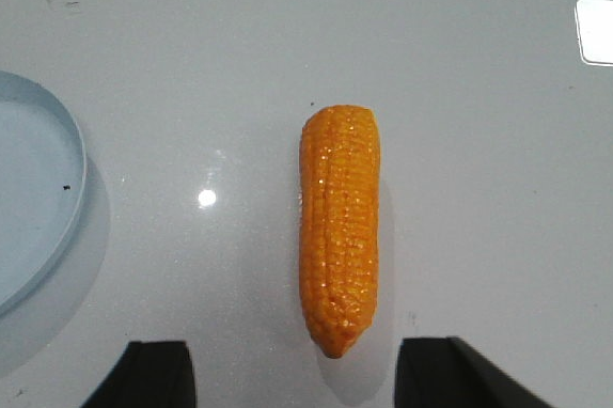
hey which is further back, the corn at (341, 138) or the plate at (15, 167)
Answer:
My answer is the plate.
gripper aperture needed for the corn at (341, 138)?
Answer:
About 36 mm across.
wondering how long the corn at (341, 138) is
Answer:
It comes to about 131 mm.
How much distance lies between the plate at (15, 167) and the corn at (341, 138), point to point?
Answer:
Best guess: 200 mm.
